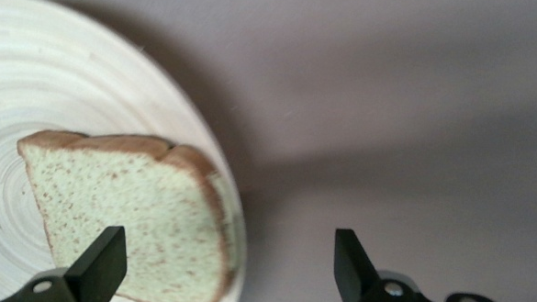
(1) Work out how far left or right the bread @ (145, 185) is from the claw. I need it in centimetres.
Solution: Left: 4.7 centimetres.
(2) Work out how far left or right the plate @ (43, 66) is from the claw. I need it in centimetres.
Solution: Left: 11.4 centimetres.
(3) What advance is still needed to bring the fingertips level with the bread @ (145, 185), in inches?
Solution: 1.0 inches.
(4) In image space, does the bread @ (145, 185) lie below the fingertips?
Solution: No.
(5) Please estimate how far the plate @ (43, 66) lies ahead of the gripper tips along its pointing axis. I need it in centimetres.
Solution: 5.4 centimetres.
